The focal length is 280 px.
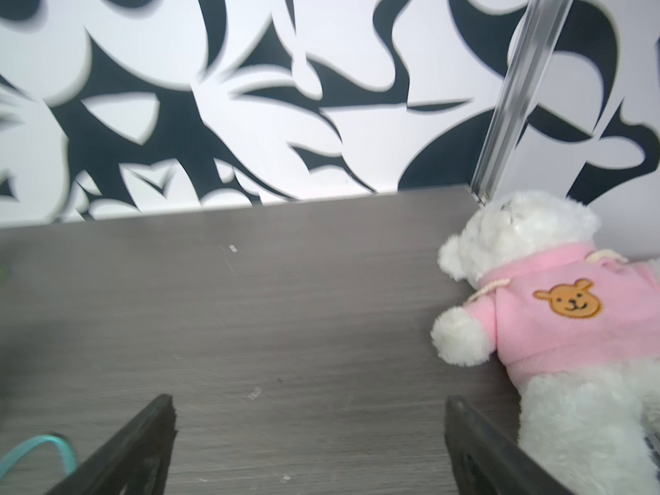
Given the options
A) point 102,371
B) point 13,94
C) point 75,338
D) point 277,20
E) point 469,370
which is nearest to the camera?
point 469,370

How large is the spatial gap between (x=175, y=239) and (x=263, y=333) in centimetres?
25.4

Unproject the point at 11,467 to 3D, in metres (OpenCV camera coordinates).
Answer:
(-0.288, 0.186, 0.238)

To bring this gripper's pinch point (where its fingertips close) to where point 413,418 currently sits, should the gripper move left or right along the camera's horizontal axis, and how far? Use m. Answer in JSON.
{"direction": "right", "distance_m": 0.077}

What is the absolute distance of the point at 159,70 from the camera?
1.310ft

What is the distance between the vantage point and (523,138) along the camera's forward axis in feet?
1.54

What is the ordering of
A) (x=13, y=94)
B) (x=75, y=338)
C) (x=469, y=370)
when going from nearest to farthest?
1. (x=469, y=370)
2. (x=75, y=338)
3. (x=13, y=94)

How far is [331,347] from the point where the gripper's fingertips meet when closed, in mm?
213

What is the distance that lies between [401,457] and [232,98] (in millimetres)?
478

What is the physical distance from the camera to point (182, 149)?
0.47 meters

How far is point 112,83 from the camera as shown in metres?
0.40

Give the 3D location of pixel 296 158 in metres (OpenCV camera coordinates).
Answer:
(-0.061, -0.148, 0.495)

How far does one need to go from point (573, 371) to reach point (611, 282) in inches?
2.97

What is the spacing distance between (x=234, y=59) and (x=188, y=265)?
0.29 metres

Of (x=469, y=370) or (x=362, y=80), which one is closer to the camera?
(x=469, y=370)

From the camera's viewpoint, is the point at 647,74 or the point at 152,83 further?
the point at 152,83

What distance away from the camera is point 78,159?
468mm

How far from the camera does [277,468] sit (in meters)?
0.23

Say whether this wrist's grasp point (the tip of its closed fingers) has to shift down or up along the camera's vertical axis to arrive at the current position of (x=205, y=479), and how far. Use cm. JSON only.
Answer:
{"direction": "down", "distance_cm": 12.9}

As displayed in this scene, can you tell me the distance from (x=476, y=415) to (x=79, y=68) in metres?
0.58

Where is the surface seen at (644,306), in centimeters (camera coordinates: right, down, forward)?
(23.0, 4.0, 21.0)

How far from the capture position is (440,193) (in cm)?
50.0

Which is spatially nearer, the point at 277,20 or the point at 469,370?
the point at 469,370

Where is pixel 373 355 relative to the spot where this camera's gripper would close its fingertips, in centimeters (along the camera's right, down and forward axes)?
(4.7, 5.5, 19.9)

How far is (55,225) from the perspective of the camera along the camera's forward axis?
1.702ft

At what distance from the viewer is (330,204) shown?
500 millimetres

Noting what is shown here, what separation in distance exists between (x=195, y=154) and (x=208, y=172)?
3.4 centimetres
